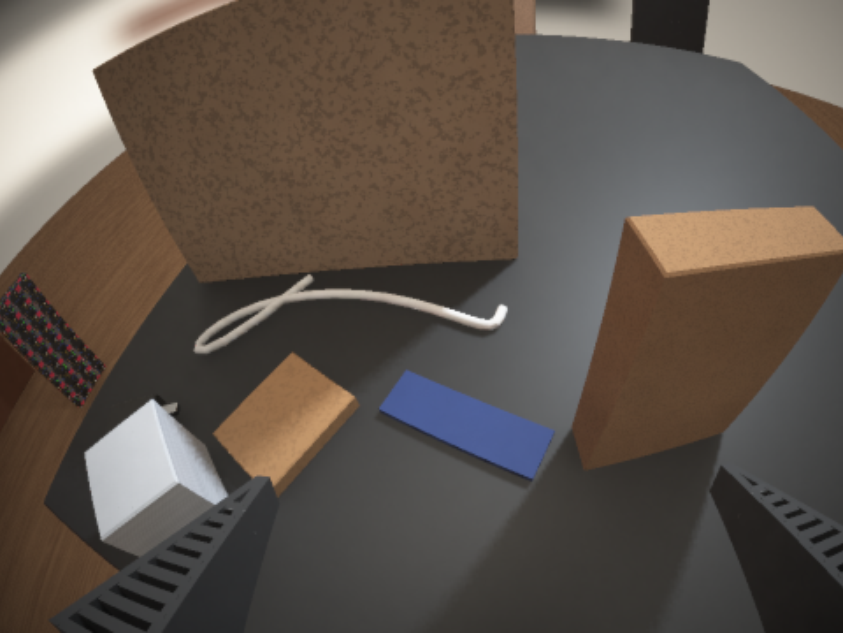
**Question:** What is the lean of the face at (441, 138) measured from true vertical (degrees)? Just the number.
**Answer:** 0

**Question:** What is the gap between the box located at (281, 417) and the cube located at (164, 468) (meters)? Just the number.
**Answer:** 0.01

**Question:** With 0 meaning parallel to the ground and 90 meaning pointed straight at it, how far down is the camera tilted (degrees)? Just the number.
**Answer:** 47

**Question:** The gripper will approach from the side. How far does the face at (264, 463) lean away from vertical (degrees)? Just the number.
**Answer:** 90

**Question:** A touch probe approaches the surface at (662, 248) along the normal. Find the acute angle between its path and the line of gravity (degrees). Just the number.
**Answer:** 1

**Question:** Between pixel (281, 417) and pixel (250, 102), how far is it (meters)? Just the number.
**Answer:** 0.17

